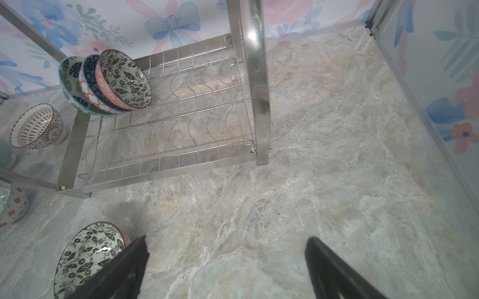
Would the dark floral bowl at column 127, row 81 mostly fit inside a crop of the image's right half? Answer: No.
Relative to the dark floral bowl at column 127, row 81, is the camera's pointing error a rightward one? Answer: Yes.
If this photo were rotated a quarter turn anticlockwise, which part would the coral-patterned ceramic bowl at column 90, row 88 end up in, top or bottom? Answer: Bottom.
